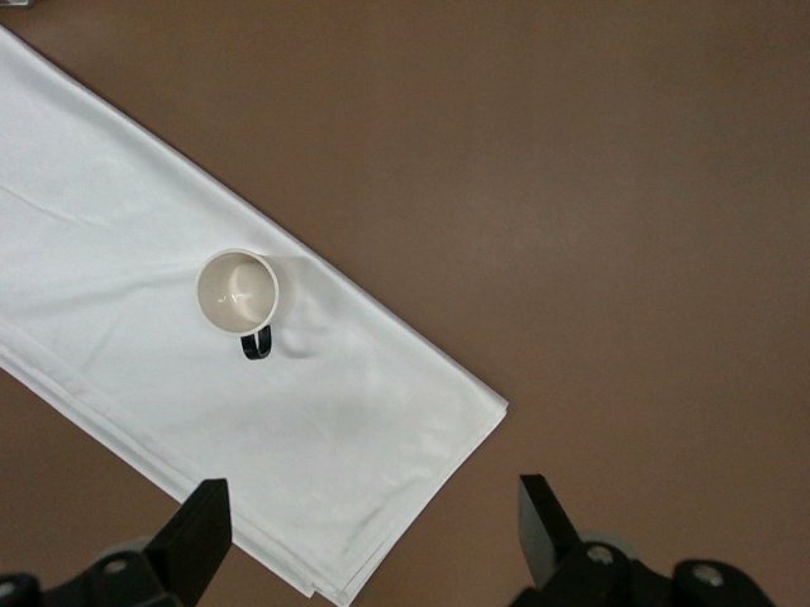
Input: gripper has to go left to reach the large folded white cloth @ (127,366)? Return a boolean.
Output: True
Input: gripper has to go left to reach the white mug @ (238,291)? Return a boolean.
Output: True
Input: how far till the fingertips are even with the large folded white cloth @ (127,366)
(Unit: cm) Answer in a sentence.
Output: Depth-wise, along the approach, the large folded white cloth @ (127,366) lies in front of the fingers by 34.0cm.
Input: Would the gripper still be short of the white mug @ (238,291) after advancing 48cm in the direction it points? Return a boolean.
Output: False
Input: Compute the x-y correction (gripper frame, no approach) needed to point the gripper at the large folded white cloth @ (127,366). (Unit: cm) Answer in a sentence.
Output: The alignment correction needed for the large folded white cloth @ (127,366) in gripper coordinates is 27.7cm to the left and 4.3cm down.
